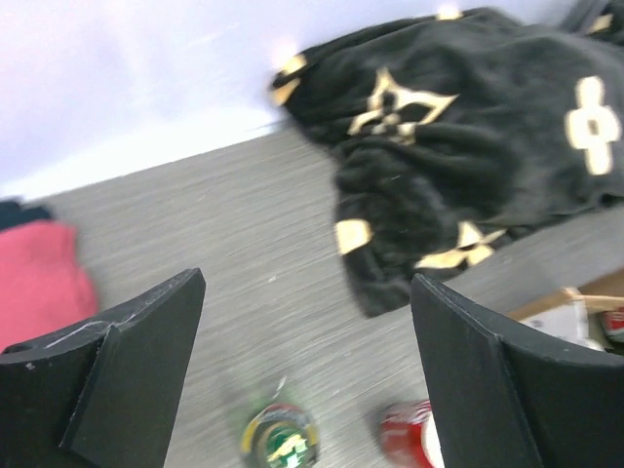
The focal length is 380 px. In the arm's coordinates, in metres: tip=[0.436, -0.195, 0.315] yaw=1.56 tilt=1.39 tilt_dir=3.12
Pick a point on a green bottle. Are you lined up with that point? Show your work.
Green bottle: pixel (280, 437)
Where the gripper would land if lowered vertically: (279, 385)
Gap right in the picture ≈ -0.003 m
Gap up in the picture ≈ -0.053 m
Picture right, in the arm's axes = (cos(yaw), sin(yaw)) = (cos(1.56), sin(1.56)) = (0.011, 1.000)
Picture up, in the arm's axes = (-sin(yaw), cos(yaw)) = (-1.000, 0.011)
Move = gap right · picture right + gap up · picture up = -0.003 · (0.011, 1.000) + (-0.053) · (-1.000, 0.011) = (0.053, -0.004) m
New position = tip + move = (0.436, -0.195) + (0.053, -0.004) = (0.489, -0.199) m
Length of the move = √(0.053² + (-0.004)²) = 0.053 m
Lined up (within 0.02 m)? 0.053 ≥ 0.02, so no
